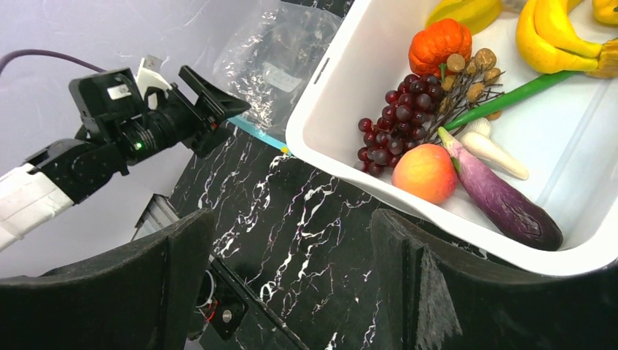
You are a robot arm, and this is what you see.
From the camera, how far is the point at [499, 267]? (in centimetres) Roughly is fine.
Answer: 8 cm.
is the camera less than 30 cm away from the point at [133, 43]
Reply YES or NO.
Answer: NO.
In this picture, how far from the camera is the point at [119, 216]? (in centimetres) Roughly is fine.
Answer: 73 cm.
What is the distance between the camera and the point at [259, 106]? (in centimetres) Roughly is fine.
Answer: 66 cm.
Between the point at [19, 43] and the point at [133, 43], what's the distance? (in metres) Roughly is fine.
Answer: 0.17 m.
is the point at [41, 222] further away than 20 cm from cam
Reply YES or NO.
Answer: YES.
